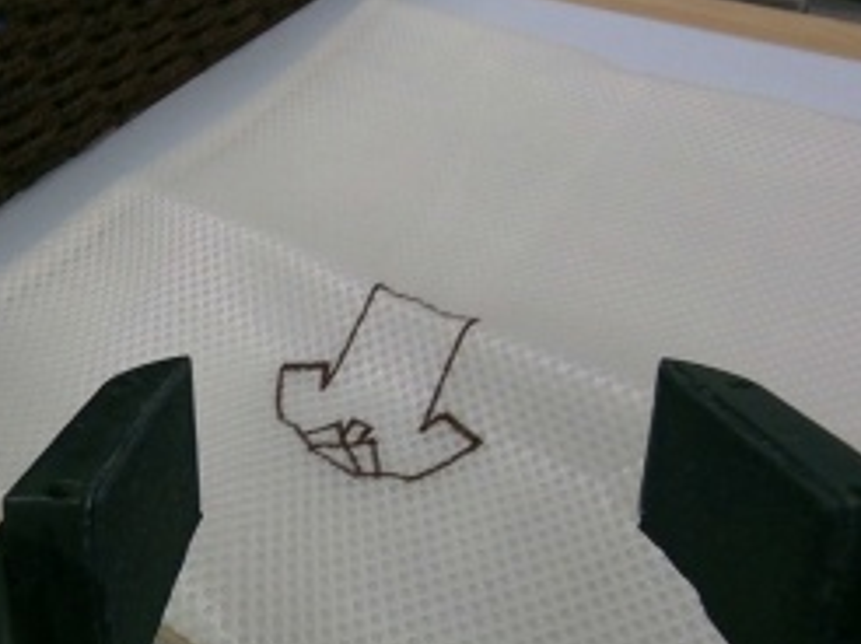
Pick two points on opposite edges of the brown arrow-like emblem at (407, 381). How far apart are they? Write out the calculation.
True span ~ 5.9 cm
Edges: (319, 456), (474, 325)
Apparent span = sqrt((474 - 319)**2 + (456 - 325)**2) = 203 px
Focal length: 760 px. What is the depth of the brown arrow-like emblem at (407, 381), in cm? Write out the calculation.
Depth = focal length * true span / apparent span = 760 * 5.9 / 203 = 22.1 cm
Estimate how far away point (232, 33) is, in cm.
36.3
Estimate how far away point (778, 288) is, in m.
0.24
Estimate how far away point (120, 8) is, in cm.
30.5
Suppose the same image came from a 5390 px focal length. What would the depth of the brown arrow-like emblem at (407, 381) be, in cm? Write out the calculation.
Depth = focal length * true span / apparent span = 5390 * 5.9 / 203 = 156.7 cm
